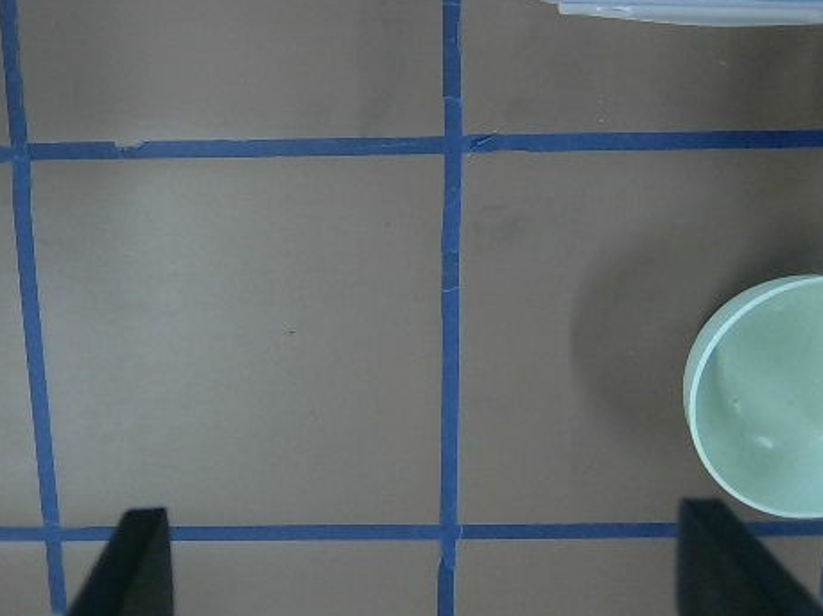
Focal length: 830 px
Question: How far forward along the gripper's pointing direction does the green bowl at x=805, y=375 sit relative to the gripper's fingertips? I need it in centimetres.
Answer: 32.1 cm

Question: how far is the green bowl off the gripper centerline, left or right? I need it in centimetres.
Answer: 25.0 cm to the right

